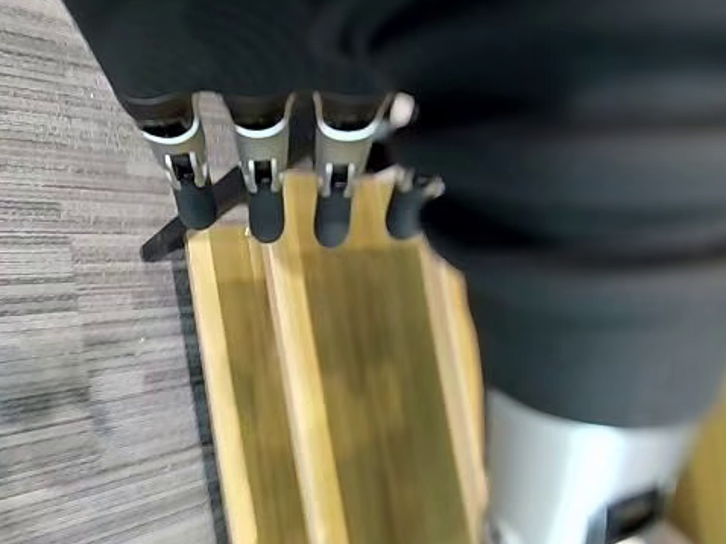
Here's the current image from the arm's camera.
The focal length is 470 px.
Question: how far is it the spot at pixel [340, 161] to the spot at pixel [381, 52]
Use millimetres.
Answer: 76

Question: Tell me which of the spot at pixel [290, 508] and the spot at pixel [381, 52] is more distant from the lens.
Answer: spot at pixel [290, 508]

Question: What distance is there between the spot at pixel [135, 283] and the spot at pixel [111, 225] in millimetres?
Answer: 82

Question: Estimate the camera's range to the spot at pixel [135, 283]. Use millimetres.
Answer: 622

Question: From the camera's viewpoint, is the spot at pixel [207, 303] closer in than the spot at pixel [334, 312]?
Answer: no

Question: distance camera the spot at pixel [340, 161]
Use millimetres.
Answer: 140

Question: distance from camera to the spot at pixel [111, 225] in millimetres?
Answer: 615

